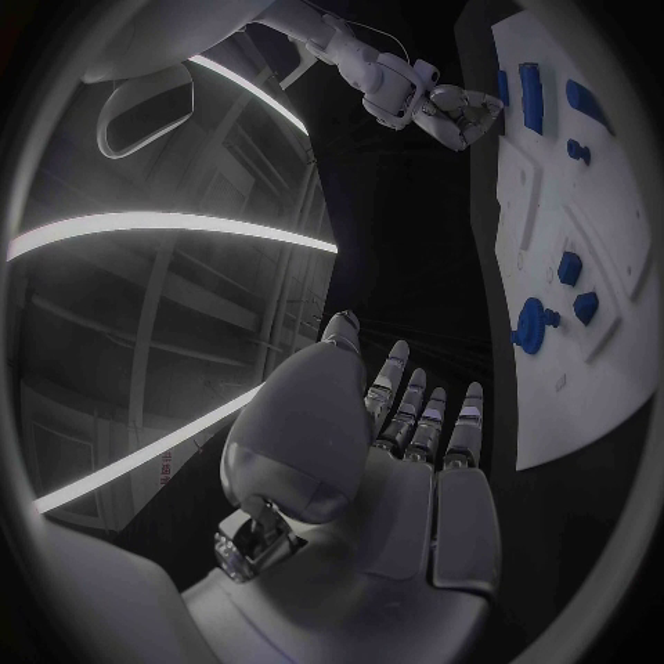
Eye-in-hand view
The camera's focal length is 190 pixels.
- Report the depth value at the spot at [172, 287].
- Approx. 1.45 m
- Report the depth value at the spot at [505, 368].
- Approx. 0.24 m
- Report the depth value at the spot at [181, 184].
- Approx. 1.46 m
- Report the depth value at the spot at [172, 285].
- Approx. 1.45 m
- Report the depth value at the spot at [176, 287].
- Approx. 1.48 m
